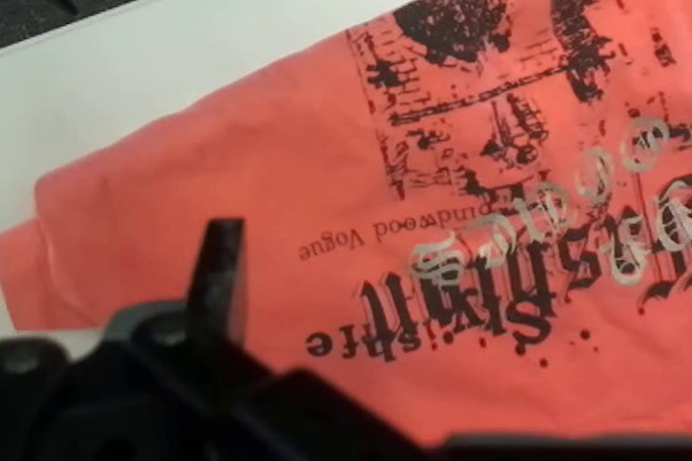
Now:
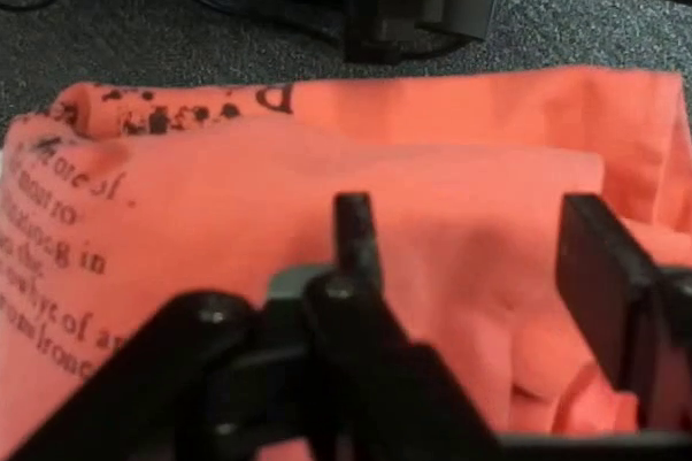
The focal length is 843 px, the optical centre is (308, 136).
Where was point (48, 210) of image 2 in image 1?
moved
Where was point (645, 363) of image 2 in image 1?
on the gripper
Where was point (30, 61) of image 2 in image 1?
out of view
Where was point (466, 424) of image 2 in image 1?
on the gripper
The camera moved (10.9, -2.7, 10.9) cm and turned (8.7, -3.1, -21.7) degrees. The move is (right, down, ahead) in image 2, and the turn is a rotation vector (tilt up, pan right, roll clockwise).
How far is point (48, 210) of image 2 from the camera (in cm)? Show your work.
In image 1: it moved, so can't triangulate
Estimated depth ≈ 21.7 cm
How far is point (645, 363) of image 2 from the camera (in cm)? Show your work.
In image 1: it moves with the camera, so can't triangulate
Estimated depth ≈ 12.9 cm
